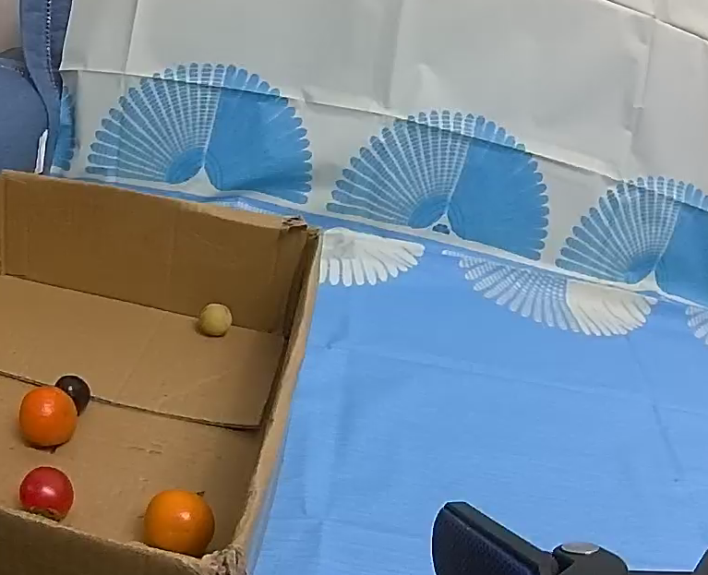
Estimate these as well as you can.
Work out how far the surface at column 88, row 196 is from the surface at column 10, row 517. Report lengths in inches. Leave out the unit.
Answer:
13.7
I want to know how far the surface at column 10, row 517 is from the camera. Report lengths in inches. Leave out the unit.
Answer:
9.0
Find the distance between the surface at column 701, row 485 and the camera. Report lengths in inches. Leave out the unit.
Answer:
21.2
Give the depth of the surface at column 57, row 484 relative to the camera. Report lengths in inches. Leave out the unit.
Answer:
13.5
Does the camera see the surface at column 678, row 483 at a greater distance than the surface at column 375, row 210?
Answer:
no
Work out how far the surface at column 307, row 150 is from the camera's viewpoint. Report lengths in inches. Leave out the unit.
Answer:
31.5
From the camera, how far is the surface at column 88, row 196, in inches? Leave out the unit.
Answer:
20.7
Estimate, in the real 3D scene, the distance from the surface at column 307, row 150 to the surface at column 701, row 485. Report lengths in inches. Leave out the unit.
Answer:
21.7
